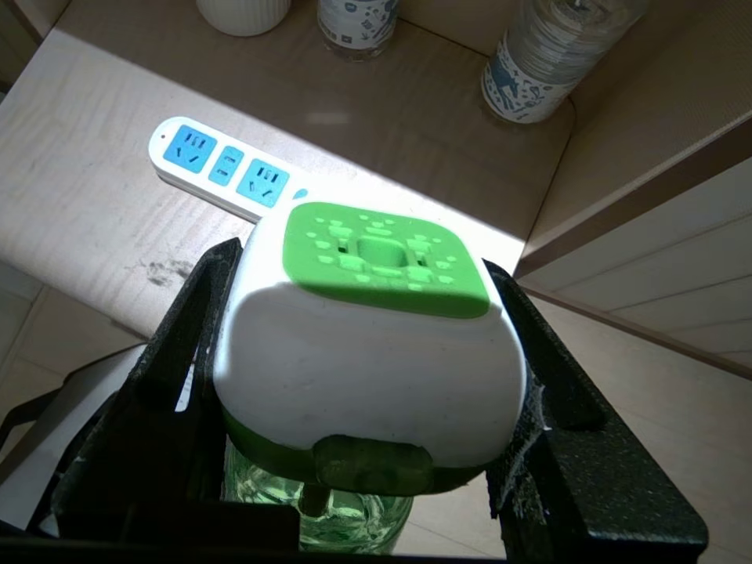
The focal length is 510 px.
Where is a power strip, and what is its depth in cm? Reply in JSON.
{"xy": [205, 161], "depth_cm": 40.9}
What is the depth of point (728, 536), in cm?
102.8
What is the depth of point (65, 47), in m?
0.467
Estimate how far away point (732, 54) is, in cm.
26.2
